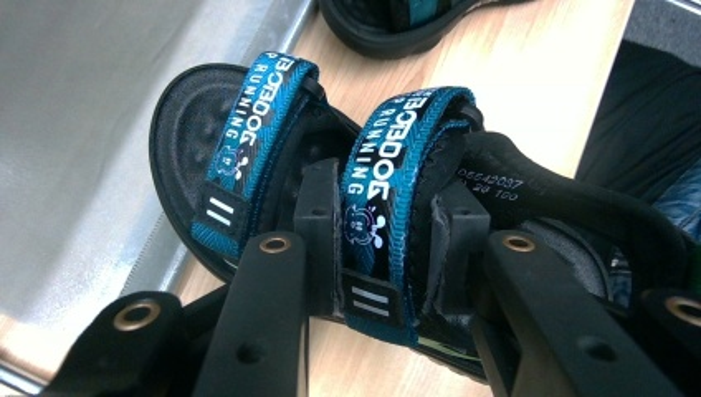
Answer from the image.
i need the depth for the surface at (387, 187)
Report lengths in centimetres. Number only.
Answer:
9
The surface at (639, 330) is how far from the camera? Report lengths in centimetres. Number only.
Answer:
6
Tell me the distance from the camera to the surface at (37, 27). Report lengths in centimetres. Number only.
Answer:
24
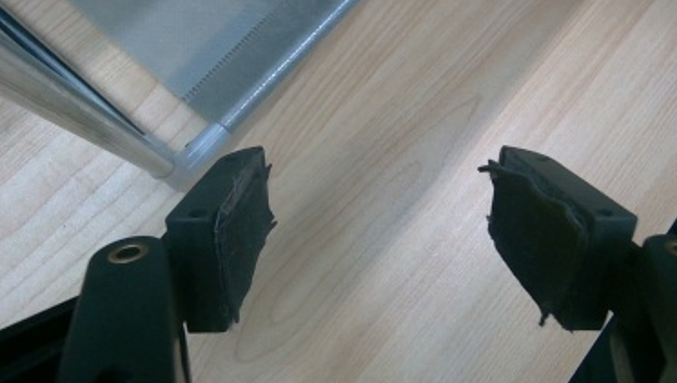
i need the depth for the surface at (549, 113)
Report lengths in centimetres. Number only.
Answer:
21
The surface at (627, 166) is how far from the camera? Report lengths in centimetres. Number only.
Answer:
21
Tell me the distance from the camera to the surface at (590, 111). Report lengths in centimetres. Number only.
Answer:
21
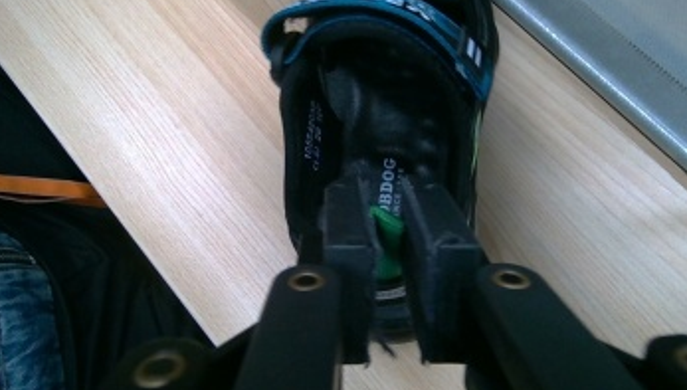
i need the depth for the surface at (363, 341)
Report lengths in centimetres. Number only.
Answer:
8
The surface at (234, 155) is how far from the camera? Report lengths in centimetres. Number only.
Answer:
21
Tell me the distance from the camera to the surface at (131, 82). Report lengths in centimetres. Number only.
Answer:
22
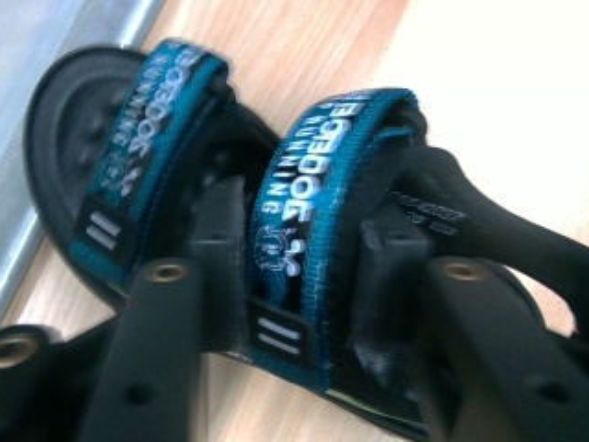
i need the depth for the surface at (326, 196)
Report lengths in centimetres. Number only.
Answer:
9
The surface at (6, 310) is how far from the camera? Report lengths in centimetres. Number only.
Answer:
14
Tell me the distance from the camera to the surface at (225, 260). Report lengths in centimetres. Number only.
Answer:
8
